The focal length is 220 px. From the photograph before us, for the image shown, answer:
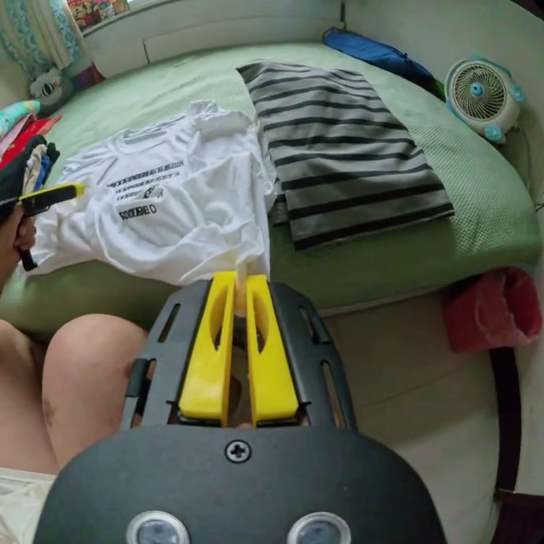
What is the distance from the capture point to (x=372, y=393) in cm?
62.8

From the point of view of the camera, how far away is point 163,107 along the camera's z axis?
0.502 meters

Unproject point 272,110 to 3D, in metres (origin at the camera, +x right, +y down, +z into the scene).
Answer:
(0.008, -0.248, 0.296)

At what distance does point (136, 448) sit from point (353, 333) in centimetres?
76.8

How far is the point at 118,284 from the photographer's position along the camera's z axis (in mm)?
267

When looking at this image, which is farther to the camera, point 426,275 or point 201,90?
point 201,90

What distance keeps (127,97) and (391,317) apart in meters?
1.332

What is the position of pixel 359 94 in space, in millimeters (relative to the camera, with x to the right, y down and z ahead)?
(171, -325, 328)

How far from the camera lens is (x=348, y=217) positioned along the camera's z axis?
28.0 cm

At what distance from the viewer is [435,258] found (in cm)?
31.1

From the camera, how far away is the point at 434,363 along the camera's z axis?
664 millimetres

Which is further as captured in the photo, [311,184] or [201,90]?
[201,90]

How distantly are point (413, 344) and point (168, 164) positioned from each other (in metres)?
0.901

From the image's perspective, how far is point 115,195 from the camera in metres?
0.341

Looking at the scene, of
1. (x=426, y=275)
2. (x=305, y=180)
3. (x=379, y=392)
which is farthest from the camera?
(x=379, y=392)

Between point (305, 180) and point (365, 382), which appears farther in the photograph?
point (365, 382)

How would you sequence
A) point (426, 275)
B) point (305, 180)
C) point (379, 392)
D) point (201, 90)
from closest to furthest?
1. point (305, 180)
2. point (426, 275)
3. point (201, 90)
4. point (379, 392)

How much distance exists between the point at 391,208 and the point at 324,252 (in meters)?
0.113

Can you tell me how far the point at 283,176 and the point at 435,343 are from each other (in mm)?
832

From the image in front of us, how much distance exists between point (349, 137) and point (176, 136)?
1.133ft

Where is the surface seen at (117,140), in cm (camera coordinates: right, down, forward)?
(-38.4, -34.7, 43.2)

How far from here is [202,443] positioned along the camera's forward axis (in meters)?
0.042

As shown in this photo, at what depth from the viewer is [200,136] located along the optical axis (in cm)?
37.4
